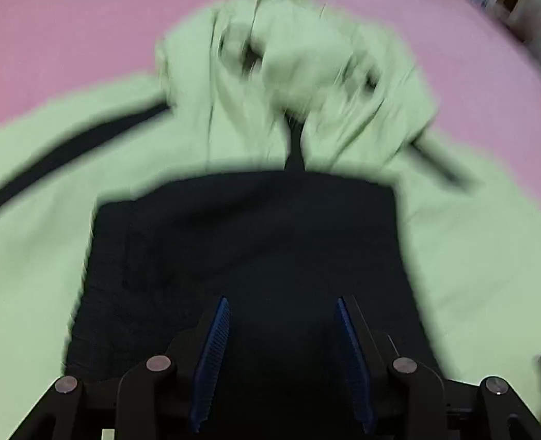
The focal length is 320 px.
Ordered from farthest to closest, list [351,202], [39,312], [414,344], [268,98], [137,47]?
[137,47] > [268,98] > [351,202] > [414,344] > [39,312]

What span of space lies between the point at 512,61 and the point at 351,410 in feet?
2.608

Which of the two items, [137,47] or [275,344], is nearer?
[275,344]

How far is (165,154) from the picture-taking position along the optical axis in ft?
0.639

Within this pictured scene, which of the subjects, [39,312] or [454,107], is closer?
[39,312]

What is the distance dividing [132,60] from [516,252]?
0.384 meters

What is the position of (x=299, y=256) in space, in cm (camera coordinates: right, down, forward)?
(1.6, 2.0, 17.4)

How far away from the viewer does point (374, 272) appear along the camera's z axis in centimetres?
17.3

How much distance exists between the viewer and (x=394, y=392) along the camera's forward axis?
66mm

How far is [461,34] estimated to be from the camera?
48.6 centimetres

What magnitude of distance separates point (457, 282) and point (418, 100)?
0.521ft

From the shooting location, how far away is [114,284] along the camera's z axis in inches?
5.90

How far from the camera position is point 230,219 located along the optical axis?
0.175 metres

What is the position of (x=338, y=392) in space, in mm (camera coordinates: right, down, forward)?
(33, 83, 134)

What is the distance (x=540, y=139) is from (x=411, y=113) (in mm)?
301

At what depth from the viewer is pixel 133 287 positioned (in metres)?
0.151

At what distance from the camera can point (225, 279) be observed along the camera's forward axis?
0.164 meters

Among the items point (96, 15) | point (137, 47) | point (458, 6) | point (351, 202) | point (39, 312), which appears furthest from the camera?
point (458, 6)

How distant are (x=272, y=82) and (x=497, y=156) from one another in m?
0.254

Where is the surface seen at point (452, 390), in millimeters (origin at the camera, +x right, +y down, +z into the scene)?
(47, 44, 64)

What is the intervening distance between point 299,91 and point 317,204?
11.4 cm

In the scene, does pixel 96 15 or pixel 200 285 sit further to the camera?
pixel 96 15

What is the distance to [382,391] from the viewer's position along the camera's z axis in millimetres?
67
